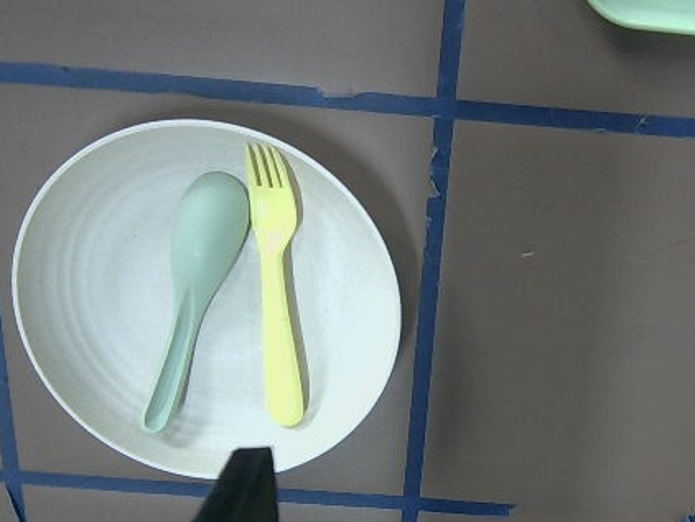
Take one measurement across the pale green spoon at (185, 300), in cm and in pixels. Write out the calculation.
Physical size: about 14.8 cm
Opposite edges: (143, 427), (228, 174)
Size in pixels = sqrt((228 - 143)^2 + (427 - 174)^2) = 267 px
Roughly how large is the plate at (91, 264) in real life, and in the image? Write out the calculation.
Physical size: about 19.6 cm
Opposite edges: (13, 298), (399, 298)
Size in pixels = 399 - 13 = 386 px
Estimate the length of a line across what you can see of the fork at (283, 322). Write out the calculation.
Physical size: about 15.5 cm
Opposite edges: (268, 145), (292, 426)
Size in pixels = sqrt((292 - 268)^2 + (426 - 145)^2) = 282 px
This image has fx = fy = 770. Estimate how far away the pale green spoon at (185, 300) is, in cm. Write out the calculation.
Distance from the camera = focal length * physical size / size in pixels = 770 * 14.8 / 267 = 42.7 cm
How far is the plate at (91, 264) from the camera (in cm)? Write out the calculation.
Distance from the camera = focal length * physical size / size in pixels = 770 * 19.6 / 386 = 39.1 cm
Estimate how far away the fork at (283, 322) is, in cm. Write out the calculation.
Distance from the camera = focal length * physical size / size in pixels = 770 * 15.5 / 282 = 42.3 cm
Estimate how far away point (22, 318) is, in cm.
39.4
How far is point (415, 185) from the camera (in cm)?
40.1
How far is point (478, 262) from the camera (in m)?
0.41
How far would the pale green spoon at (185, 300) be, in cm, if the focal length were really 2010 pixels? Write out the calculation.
Distance from the camera = focal length * physical size / size in pixels = 2010 * 14.8 / 267 = 111.4 cm
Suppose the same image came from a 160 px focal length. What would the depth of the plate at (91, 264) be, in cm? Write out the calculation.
Distance from the camera = focal length * physical size / size in pixels = 160 * 19.6 / 386 = 8.1 cm
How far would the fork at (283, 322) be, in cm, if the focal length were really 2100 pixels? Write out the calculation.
Distance from the camera = focal length * physical size / size in pixels = 2100 * 15.5 / 282 = 115.4 cm
